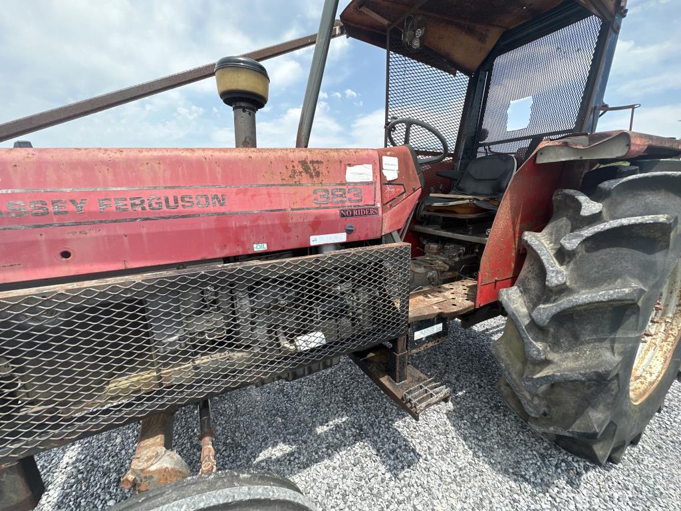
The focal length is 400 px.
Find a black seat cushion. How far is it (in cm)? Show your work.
Location: (487, 176)
Edge pixels: (451, 192), (515, 163)
Size in pixels = sqrt((515 - 451)**2 + (192 - 163)**2) = 70 px
Actual size ~ 46.6 cm
Depth = focal length * actual size / size in pixels = 400 * 46.6 / 70 = 266.3 cm
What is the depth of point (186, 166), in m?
1.329
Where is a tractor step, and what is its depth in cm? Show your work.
Location: (409, 385)
Edge pixels: (352, 352), (436, 403)
Size in pixels = sqrt((436 - 352)**2 + (403 - 352)**2) = 98 px
Actual size ~ 41.4 cm
Depth = focal length * actual size / size in pixels = 400 * 41.4 / 98 = 169.0 cm
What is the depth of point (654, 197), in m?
1.484
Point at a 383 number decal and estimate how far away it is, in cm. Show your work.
Location: (337, 195)
Edge pixels: (314, 195), (361, 195)
Size in pixels = 361 - 314 = 47 px
Actual size ~ 18.3 cm
Depth = focal length * actual size / size in pixels = 400 * 18.3 / 47 = 155.7 cm
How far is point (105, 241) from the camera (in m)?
1.250
